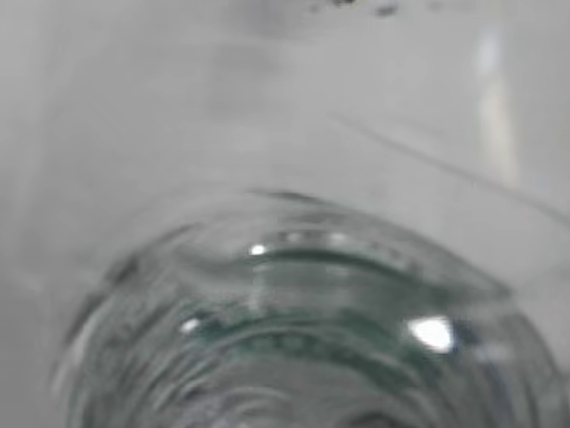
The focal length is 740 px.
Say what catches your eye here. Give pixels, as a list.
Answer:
- ribbed clear wall (323, 402)

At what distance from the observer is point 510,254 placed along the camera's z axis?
234mm

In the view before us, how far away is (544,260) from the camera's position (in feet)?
0.76

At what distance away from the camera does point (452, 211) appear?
9.71 inches

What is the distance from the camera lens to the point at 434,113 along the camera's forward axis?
11.32 inches

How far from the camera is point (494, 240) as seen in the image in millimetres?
238
